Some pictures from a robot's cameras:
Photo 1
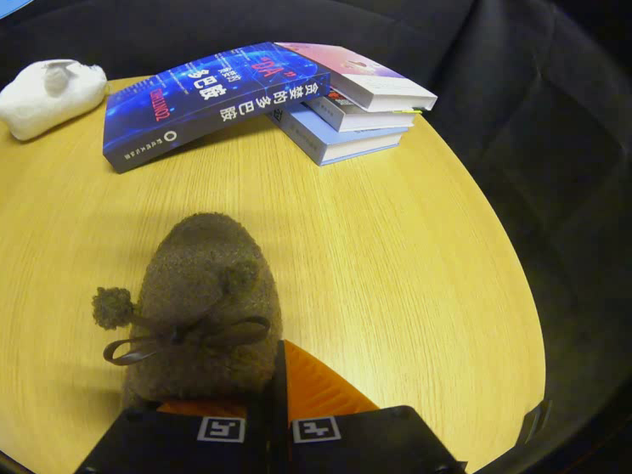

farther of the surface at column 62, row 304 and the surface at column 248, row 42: the surface at column 248, row 42
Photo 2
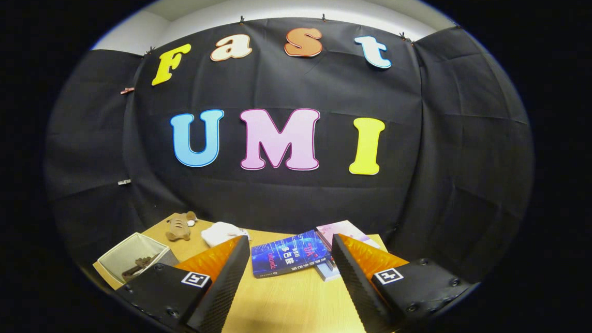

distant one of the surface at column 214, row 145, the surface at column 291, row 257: the surface at column 214, row 145
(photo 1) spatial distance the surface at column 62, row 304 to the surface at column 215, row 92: 28.3 cm
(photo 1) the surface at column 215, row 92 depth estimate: 24.9 cm
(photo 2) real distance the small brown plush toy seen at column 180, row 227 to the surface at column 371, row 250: 82.8 cm
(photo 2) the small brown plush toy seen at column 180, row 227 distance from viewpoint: 61.5 cm
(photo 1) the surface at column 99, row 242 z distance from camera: 19.2 cm
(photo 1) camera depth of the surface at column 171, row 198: 23.8 cm
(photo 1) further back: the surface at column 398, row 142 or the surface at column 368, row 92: the surface at column 398, row 142
